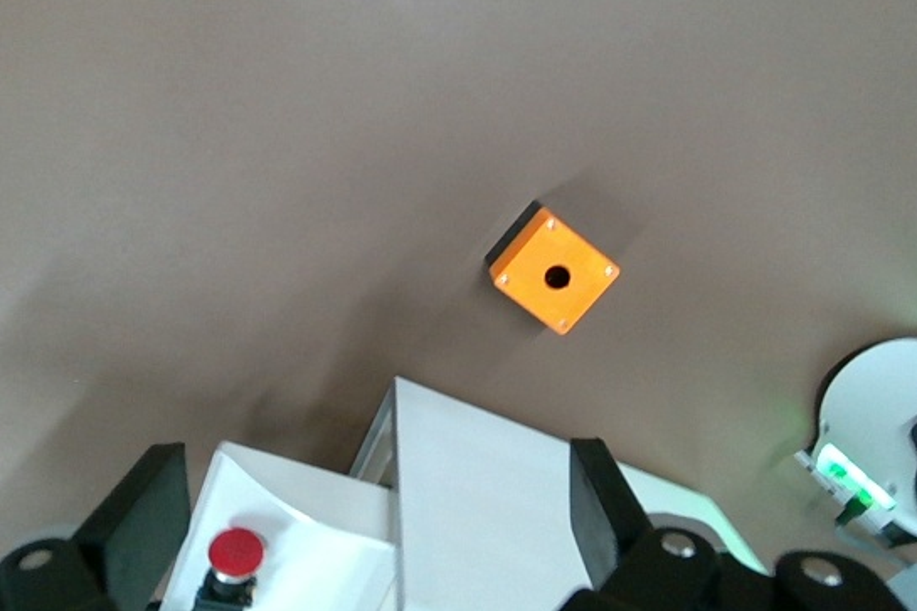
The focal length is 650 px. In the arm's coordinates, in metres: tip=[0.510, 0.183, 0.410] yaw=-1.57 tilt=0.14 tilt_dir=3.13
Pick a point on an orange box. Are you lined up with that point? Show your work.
Orange box: pixel (545, 268)
Spot straight below the gripper: (403, 165)
Gap right in the picture: about 0.114 m
Gap up in the picture: about -0.076 m
Picture right, in the arm's axes = (cos(yaw), sin(yaw)) = (cos(-1.57), sin(-1.57)) = (0.001, -1.000)
Picture up, in the arm's axes = (-sin(yaw), cos(yaw)) = (1.000, 0.001)
Move = gap right * picture right + gap up * picture up = 0.114 * (0.001, -1.000) + (-0.076) * (1.000, 0.001) = (-0.076, -0.114) m
New position = tip + move = (0.510, 0.183) + (-0.076, -0.114) = (0.434, 0.069) m
Distance to move = sqrt((-0.076)^2 + (-0.114)^2) = 0.137 m
Lined up (within 0.02 m)? 0.137 >= 0.02, so no
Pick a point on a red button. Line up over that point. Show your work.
Red button: pixel (236, 554)
Spot straight below the gripper: (403, 165)
Gap right in the picture: about -0.118 m
Gap up in the picture: about -0.238 m
Picture right, in the arm's axes = (cos(yaw), sin(yaw)) = (cos(-1.57), sin(-1.57)) = (0.001, -1.000)
Picture up, in the arm's axes = (-sin(yaw), cos(yaw)) = (1.000, 0.001)
Move = gap right * picture right + gap up * picture up = -0.118 * (0.001, -1.000) + (-0.238) * (1.000, 0.001) = (-0.238, 0.118) m
New position = tip + move = (0.510, 0.183) + (-0.238, 0.118) = (0.272, 0.301) m
Distance to move = sqrt((-0.238)^2 + 0.118^2) = 0.266 m
Lined up before moving (within 0.02 m)? 0.266 >= 0.02, so no
